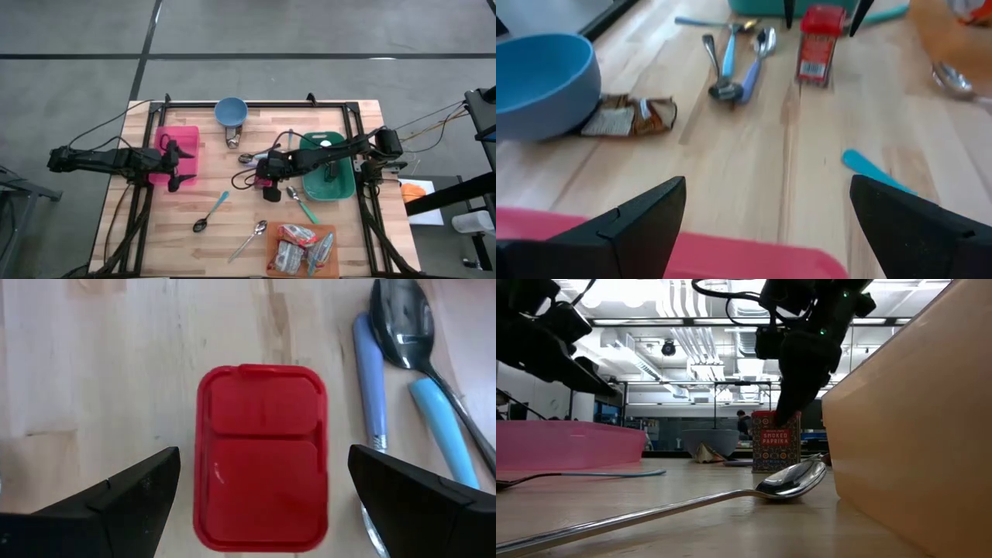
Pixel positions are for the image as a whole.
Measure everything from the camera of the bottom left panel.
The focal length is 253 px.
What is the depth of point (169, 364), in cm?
17.3
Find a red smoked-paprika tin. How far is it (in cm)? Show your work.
Pixel: (262, 457)
Opposite edges: (195, 457), (326, 459)
Apparent size = √((326 − 195)² + (459 − 457)²) = 131 px
Physical size ≈ 4.6 cm
Depth = focal length × physical size / apparent size = 253 × 4.6 / 131 = 8.9 cm
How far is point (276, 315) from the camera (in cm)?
17.8
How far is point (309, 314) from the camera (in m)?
0.178
